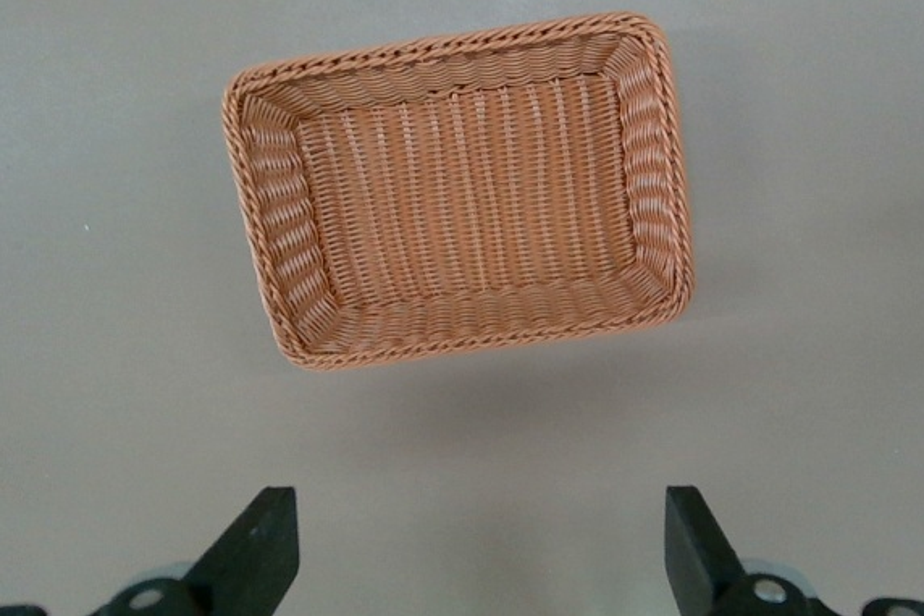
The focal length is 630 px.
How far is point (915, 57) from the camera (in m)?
0.521
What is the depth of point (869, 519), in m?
0.606
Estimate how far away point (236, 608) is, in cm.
11.9
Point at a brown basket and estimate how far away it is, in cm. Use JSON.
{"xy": [469, 191], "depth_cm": 53.9}
